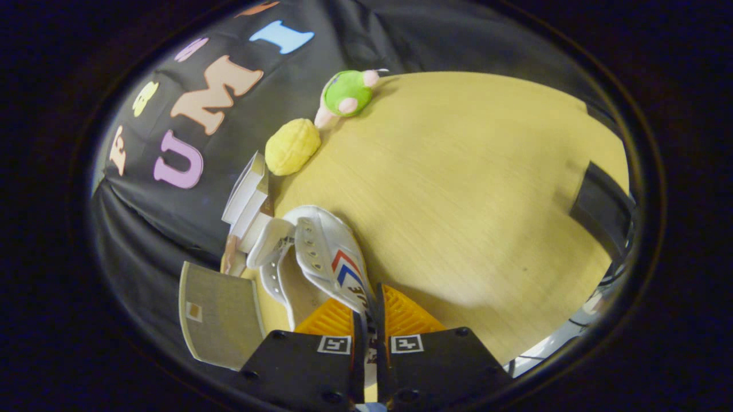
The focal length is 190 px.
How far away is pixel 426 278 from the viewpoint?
138 mm

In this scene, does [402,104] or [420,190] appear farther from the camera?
[402,104]

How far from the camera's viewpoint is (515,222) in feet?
0.376

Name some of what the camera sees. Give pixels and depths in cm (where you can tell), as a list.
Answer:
- grey fabric storage box panel (220, 314)
- yellow plush (292, 147): 39.0 cm
- white shoe (320, 252)
- wooden table (458, 188): 16.3 cm

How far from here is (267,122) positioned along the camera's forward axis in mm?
662

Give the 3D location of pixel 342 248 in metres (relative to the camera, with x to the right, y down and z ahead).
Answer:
(-0.026, 0.037, 0.165)

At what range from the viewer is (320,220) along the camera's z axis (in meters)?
0.198

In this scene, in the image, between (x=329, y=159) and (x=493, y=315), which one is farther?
(x=329, y=159)

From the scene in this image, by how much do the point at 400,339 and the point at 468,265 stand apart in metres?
0.085

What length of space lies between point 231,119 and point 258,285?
818mm

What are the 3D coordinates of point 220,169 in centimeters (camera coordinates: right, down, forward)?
(-77.3, -25.9, 70.1)

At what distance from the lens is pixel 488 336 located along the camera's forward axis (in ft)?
0.267

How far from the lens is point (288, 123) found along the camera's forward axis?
1.364 ft

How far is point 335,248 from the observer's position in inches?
6.44

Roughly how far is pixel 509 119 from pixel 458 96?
0.379 feet

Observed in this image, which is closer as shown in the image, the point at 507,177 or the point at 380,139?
the point at 507,177

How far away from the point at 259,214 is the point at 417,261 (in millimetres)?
413

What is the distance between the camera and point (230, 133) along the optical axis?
61.4 cm
